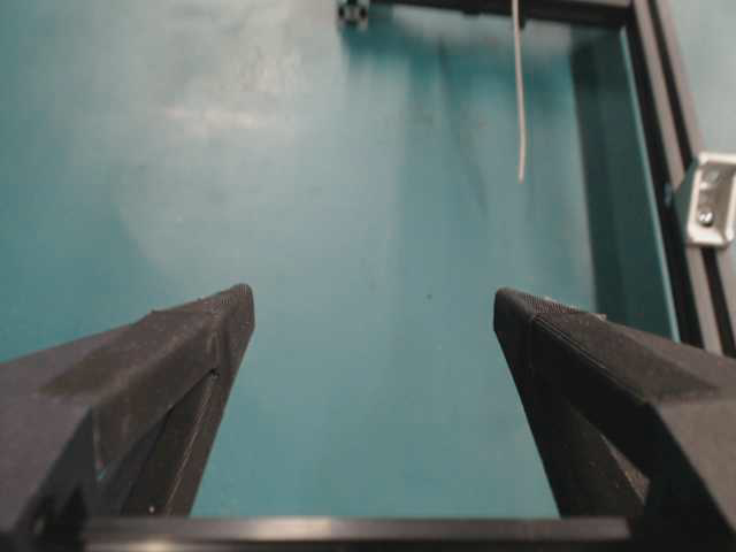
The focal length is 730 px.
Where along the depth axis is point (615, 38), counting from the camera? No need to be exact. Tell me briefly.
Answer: Close to 0.44 m.
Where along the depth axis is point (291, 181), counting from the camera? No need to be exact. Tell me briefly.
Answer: Close to 0.37 m.
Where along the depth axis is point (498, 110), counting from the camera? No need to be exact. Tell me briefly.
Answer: Close to 0.40 m.
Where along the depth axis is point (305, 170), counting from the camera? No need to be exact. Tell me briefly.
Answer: Close to 0.37 m.
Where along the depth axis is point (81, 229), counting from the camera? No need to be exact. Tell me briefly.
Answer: Close to 0.34 m.
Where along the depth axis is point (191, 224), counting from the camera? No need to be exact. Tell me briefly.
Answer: Close to 0.35 m.
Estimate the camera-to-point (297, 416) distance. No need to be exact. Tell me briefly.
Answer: Approximately 0.29 m.
